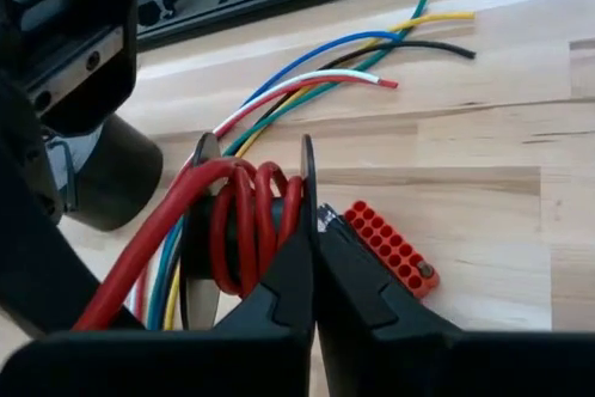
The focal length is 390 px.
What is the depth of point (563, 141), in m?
0.21
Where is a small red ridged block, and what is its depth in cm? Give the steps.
Location: (416, 273)
Endpoints: (351, 208), (431, 288)
Size in the image = sqrt((431 - 351)^2 + (288 - 208)^2) = 113 px
Physical size ≈ 6.4 cm
Depth = focal length * physical size / size in the image = 390 * 6.4 / 113 = 22.1 cm
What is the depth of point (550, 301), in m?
0.18
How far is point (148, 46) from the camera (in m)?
0.53
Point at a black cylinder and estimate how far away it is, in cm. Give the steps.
Location: (118, 175)
Endpoints: (91, 225), (142, 134)
Size in the image = sqrt((142 - 91)^2 + (225 - 134)^2) = 104 px
Physical size ≈ 9.6 cm
Depth = focal length * physical size / size in the image = 390 * 9.6 / 104 = 36.0 cm
